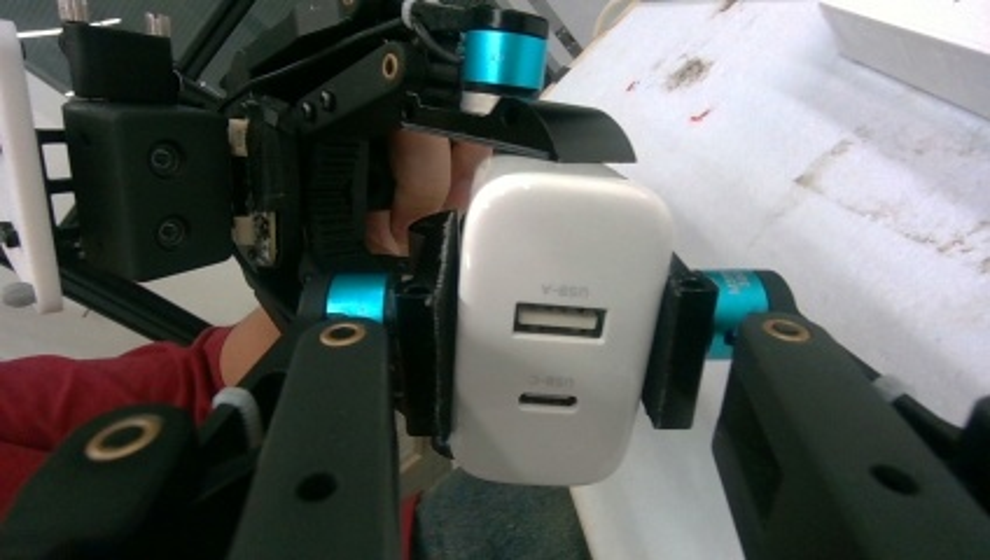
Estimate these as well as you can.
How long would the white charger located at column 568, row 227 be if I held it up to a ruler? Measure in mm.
About 57 mm, I think.
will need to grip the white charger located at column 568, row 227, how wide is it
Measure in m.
Best guess: 0.033 m.
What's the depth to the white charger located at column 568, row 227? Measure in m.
It's roughly 0.079 m from the lens.
